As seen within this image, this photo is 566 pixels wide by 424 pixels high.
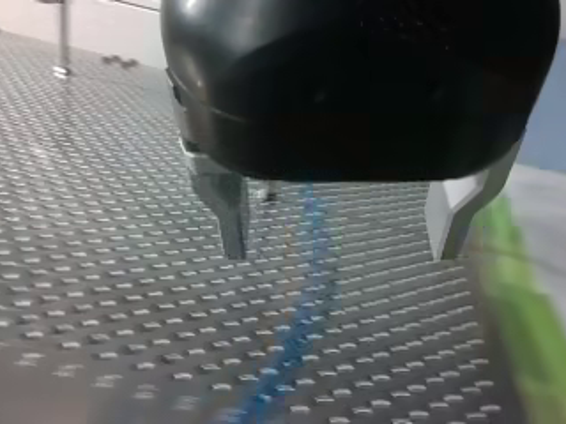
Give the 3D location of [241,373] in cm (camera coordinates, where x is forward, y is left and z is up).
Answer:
(28.0, 2.2, -8.5)

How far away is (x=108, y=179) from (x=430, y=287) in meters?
0.28

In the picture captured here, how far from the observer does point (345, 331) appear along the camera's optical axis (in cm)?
32.9

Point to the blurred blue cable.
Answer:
(306, 292)

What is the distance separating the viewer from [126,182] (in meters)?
0.47

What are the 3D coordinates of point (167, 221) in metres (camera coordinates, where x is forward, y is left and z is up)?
(0.419, 0.090, -0.008)

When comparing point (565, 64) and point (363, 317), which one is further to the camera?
point (565, 64)

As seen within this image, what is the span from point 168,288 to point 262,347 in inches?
2.93

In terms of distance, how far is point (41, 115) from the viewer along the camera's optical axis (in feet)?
1.91

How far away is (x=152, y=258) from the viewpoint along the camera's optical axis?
366mm

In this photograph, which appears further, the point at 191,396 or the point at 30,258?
the point at 30,258

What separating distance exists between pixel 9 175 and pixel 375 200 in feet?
1.07

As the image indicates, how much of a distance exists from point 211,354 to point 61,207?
0.629 ft

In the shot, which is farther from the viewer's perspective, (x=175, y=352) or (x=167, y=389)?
(x=175, y=352)

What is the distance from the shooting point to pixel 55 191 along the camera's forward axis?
43.2 centimetres

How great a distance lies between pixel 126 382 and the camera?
0.26 meters

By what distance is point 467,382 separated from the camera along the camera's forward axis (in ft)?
0.99

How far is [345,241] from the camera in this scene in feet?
1.45
